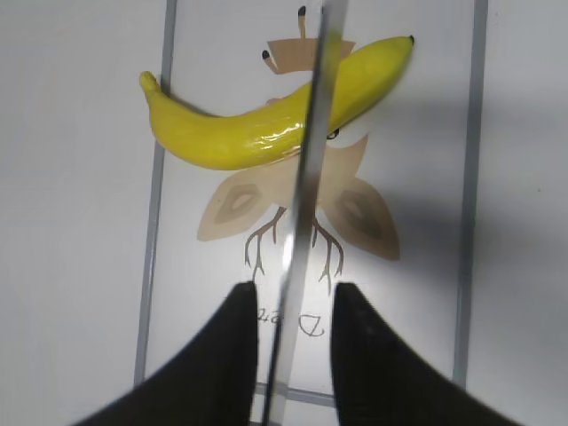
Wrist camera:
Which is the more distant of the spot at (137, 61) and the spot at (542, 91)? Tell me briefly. It's the spot at (137, 61).
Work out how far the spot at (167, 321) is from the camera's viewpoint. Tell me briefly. Close to 31.4 centimeters.
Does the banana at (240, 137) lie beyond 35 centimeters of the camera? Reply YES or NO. NO.
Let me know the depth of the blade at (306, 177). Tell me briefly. Looks like 29.7 centimeters.
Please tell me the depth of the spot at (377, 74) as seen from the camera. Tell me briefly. Maybe 26.4 centimeters.
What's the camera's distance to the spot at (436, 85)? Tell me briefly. Roughly 28.5 centimeters from the viewpoint.
